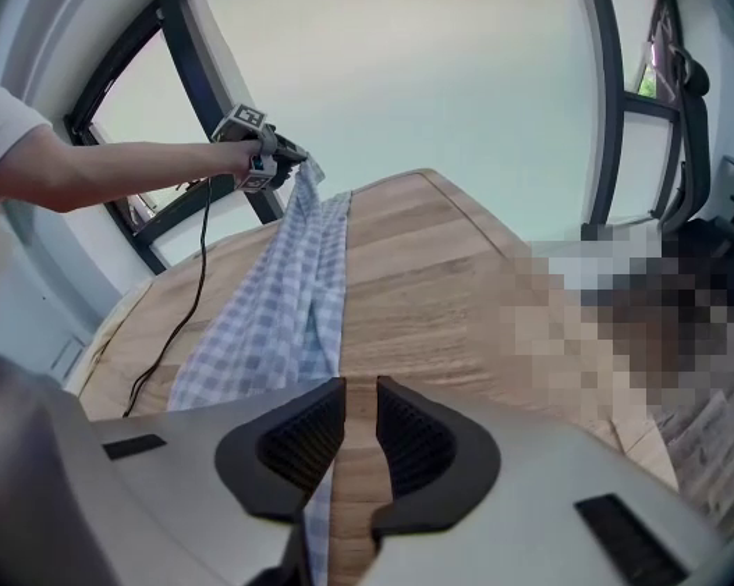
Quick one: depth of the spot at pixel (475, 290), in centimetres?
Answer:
17.5
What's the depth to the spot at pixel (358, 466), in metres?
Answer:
0.110
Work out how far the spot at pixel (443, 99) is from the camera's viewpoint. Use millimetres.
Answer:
571
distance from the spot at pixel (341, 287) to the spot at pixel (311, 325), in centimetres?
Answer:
5.5
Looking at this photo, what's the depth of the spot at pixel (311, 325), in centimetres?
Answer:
19.3
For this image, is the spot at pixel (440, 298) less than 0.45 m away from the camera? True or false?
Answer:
true
